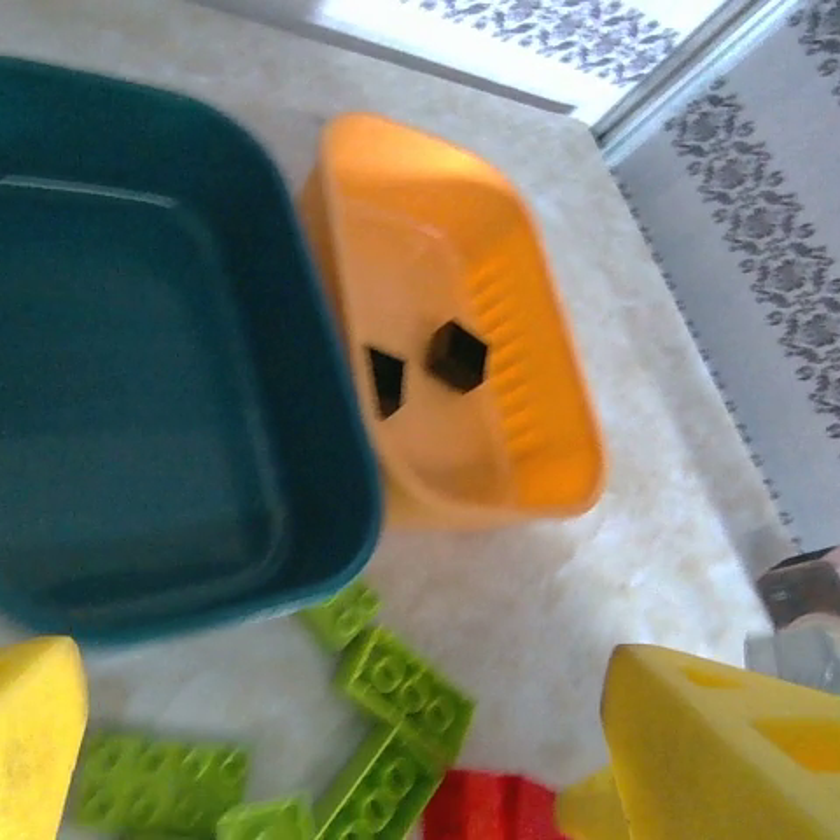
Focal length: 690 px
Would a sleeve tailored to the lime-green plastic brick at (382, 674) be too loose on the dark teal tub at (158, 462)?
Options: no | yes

no

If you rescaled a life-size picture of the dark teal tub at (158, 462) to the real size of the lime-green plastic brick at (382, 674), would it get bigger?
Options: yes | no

no

